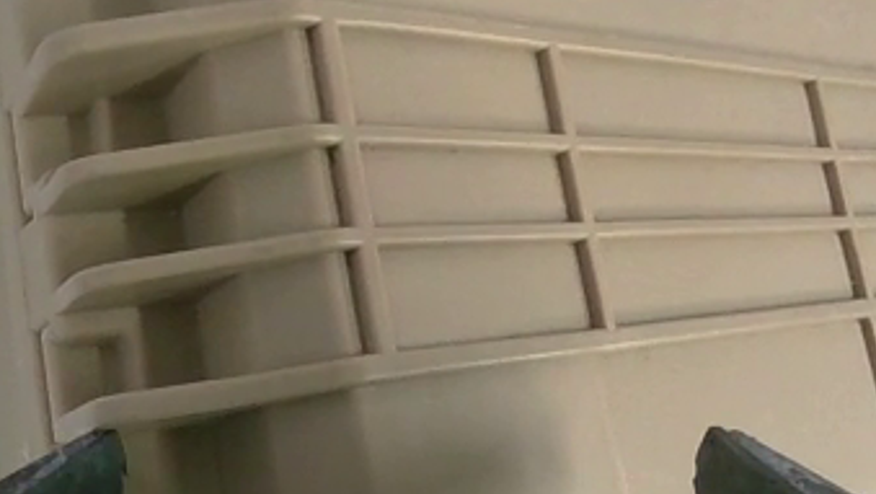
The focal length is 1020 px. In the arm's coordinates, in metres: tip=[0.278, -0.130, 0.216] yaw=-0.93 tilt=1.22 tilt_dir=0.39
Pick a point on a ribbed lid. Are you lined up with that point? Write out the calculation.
Ribbed lid: at (484, 203)
Going straight down, the gripper lands at: (392, 466)
Error right in the picture: about 0.018 m
Error up in the picture: about 0.045 m
Picture right, in the arm's axes = (cos(yaw), sin(yaw)) = (cos(-0.93), sin(-0.93)) = (0.598, -0.802)
Picture up, in the arm's axes = (-sin(yaw), cos(yaw)) = (0.802, 0.598)
Move = error right * picture right + error up * picture up = 0.018 * (0.598, -0.802) + 0.045 * (0.802, 0.598) = (0.047, 0.012) m
Goal = tip + move = (0.278, -0.130) + (0.047, 0.012) = (0.325, -0.118) m
Length of the move = sqrt(0.047^2 + 0.012^2) = 0.049 m
Lined up (within 0.02 m)? 0.049 >= 0.02, so no
